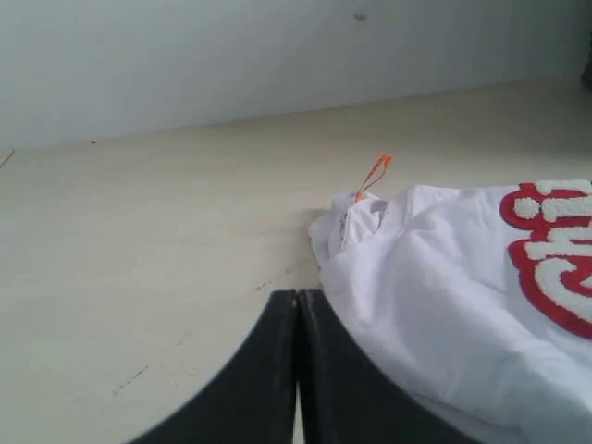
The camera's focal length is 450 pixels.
est. distance the table at pixel column 140, row 232 to the spot at column 54, row 288	9.2 cm
the table at pixel column 140, row 232 distance from viewpoint	46.6 cm
the spot at column 468, row 141 depth value	54.8 cm
d(the spot at column 392, row 406, the spot at column 468, row 141)	52.8 cm
farther from camera (the spot at column 40, row 180 vs the spot at column 179, row 274)	the spot at column 40, row 180
the spot at column 54, row 288 z-depth	41.0 cm
